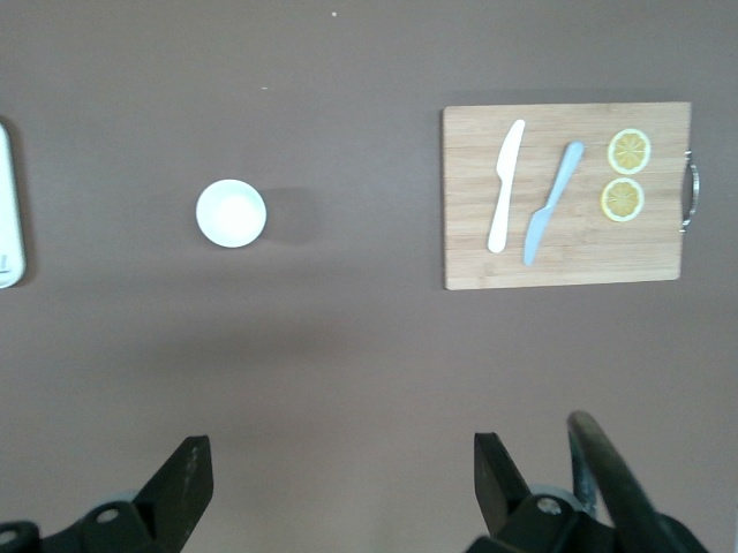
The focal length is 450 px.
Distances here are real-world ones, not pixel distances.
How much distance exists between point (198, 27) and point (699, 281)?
76.0 centimetres

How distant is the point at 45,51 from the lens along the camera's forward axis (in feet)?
1.796

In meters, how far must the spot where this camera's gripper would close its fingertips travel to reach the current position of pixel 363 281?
0.449

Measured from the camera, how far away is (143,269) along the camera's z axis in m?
0.593

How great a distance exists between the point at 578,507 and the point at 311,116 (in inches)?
21.78

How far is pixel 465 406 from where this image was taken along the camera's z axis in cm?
64.3

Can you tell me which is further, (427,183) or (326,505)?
(326,505)

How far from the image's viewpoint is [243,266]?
599mm

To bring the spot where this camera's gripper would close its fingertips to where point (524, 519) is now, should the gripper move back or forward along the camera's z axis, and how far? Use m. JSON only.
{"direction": "back", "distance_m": 0.064}

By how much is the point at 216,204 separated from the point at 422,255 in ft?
0.890

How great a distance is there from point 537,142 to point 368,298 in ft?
1.011

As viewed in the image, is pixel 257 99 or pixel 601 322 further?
pixel 601 322

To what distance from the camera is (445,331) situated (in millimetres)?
626

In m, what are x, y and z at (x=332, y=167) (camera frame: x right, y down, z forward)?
(-0.051, -0.145, 0.585)

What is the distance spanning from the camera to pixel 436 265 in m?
0.611

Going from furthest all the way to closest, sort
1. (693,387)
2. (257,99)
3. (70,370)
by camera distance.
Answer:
1. (693,387)
2. (70,370)
3. (257,99)

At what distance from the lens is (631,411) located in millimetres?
657

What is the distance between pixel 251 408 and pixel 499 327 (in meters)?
0.368

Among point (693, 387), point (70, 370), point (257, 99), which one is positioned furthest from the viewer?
point (693, 387)

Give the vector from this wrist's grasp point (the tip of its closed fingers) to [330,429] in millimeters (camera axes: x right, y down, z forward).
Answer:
(-49, 157, 475)

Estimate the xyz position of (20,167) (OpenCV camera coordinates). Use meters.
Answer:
(-0.450, -0.142, 0.566)

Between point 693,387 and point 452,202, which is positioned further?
point 693,387

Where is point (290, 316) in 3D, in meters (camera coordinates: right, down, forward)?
(-0.112, 0.052, 0.612)

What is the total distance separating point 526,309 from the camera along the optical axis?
0.627m

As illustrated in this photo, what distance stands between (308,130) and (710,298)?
615 millimetres

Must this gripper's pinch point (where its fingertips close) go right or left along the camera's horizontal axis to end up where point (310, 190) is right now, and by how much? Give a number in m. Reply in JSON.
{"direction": "left", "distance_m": 0.070}

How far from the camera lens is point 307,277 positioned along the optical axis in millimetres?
605
